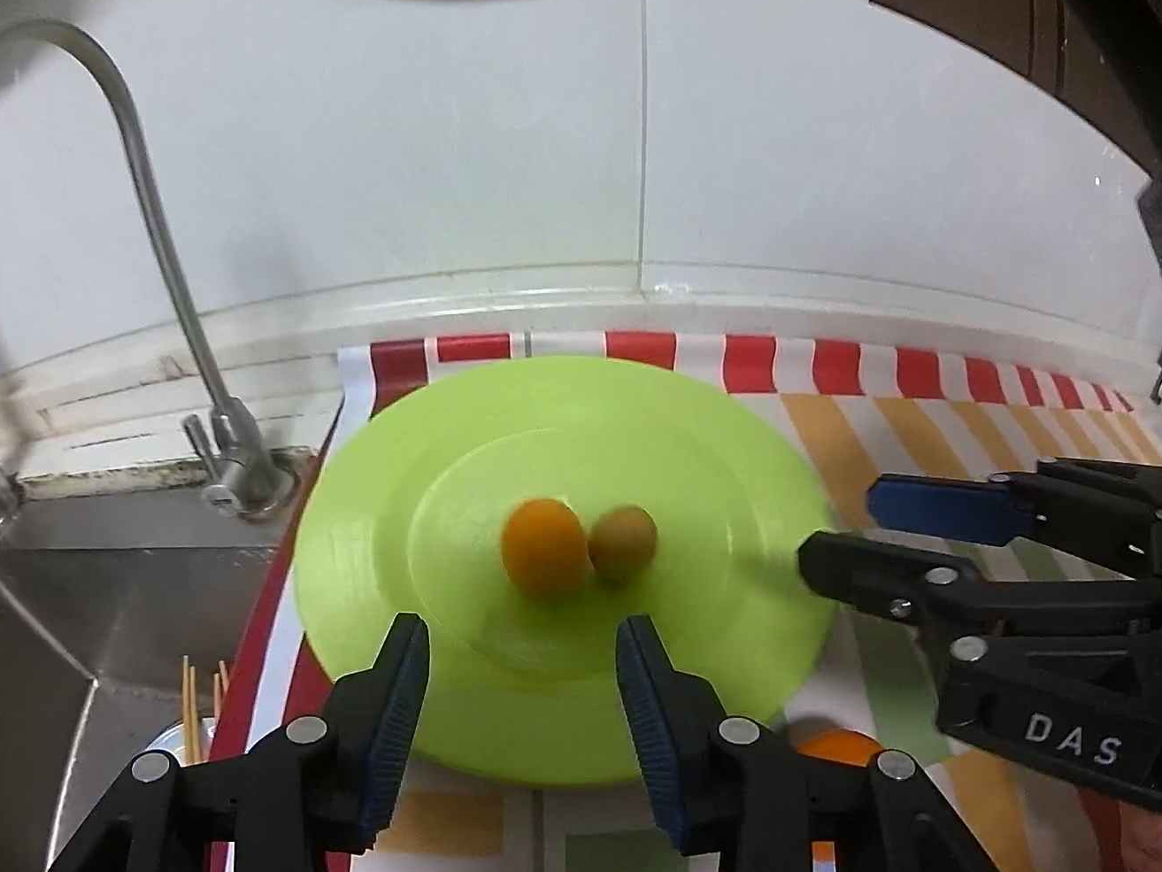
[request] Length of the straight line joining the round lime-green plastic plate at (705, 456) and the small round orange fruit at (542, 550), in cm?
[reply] 10.4 centimetres.
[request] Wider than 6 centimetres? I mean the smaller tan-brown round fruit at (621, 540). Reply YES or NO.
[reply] NO.
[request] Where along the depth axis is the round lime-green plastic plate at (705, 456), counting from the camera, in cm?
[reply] 24.3 centimetres.
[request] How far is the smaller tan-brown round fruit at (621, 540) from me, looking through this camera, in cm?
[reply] 19.1 centimetres.
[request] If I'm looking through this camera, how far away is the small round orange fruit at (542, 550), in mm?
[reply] 184 millimetres.
